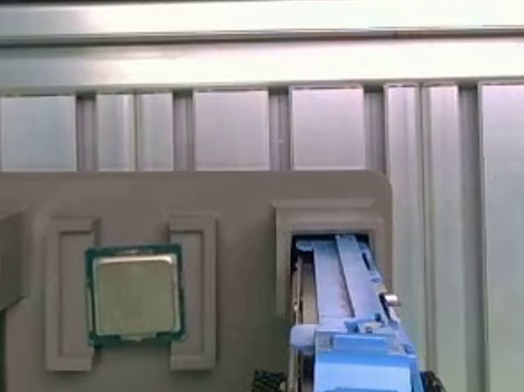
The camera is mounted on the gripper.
**How wide is the processor chip from the gripper's point of view in meters? Number only.**
0.035

